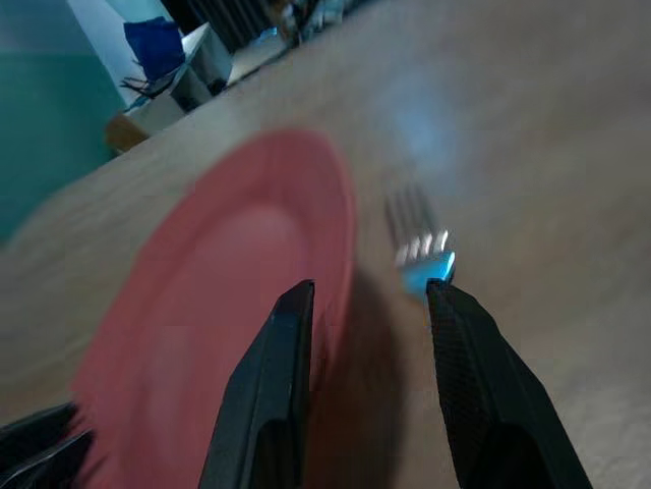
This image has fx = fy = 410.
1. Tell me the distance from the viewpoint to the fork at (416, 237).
~17.7cm
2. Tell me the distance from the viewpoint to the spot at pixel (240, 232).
~22.1cm
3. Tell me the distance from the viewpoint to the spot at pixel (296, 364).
~7.1cm
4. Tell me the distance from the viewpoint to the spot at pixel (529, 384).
~7.2cm
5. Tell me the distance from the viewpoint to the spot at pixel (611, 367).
~11.3cm
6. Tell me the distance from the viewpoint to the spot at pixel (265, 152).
~19.1cm
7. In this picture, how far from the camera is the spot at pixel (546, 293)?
~13.4cm
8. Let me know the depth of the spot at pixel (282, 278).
~18.2cm
